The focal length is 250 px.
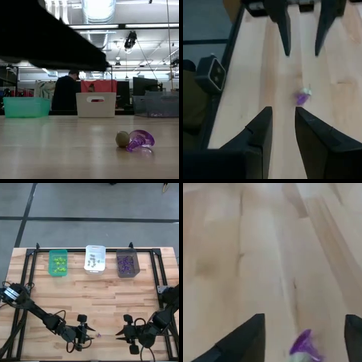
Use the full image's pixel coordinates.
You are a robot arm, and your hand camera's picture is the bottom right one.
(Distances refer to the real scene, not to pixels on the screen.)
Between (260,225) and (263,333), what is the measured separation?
8.84 inches

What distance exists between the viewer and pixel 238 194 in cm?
37.2

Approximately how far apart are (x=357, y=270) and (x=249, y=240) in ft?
0.410

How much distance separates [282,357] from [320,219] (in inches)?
7.01

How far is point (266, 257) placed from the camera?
0.258 m

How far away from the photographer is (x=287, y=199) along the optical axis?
0.339 metres

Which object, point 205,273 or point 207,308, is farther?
point 205,273

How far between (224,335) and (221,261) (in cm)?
9.3

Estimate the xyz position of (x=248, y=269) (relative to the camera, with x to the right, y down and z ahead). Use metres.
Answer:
(-0.023, -0.003, 0.249)

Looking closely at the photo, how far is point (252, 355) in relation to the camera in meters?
0.078

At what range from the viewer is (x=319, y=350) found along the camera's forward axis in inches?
6.86

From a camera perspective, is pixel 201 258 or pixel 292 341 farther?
pixel 201 258

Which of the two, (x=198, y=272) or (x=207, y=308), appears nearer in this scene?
(x=207, y=308)

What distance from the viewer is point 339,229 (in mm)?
272

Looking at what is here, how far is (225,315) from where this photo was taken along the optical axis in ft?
0.694

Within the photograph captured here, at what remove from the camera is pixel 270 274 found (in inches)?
9.40

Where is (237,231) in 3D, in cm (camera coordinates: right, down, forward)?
(-4.2, -4.9, 30.2)
